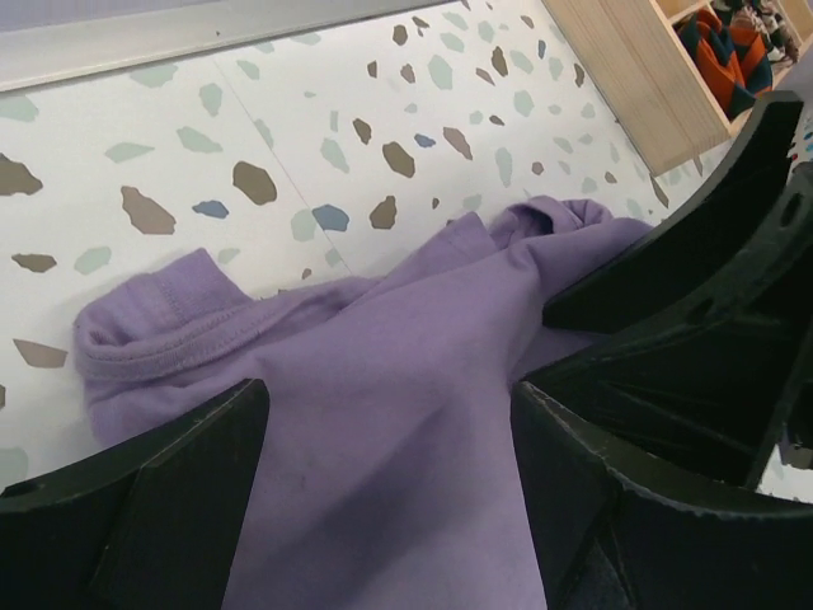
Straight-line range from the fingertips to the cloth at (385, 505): 0.042 metres.
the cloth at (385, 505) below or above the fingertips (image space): Below.
